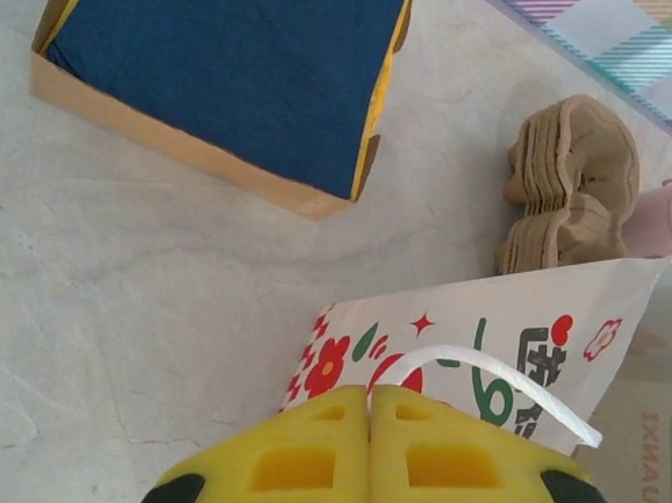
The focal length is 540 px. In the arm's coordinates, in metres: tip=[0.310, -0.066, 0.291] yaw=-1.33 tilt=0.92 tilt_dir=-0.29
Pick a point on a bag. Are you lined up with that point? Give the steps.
Bag: at (561, 325)
Spot straight below the gripper: (110, 389)
Offset right in the picture: about 0.097 m
Offset up in the picture: about 0.022 m
Picture right, in the arm's axes = (cos(yaw), sin(yaw)) = (cos(-1.33), sin(-1.33)) = (0.238, -0.971)
Picture up, in the arm's axes = (-sin(yaw), cos(yaw)) = (0.971, 0.238)
Move = offset right * picture right + offset up * picture up = 0.097 * (0.238, -0.971) + 0.022 * (0.971, 0.238) = (0.044, -0.089) m
Target = tip + move = (0.310, -0.066) + (0.044, -0.089) = (0.354, -0.155) m
Distance to move = sqrt(0.044^2 + (-0.089)^2) = 0.099 m
Lined up (within 0.02 m)? 0.099 >= 0.02, so no
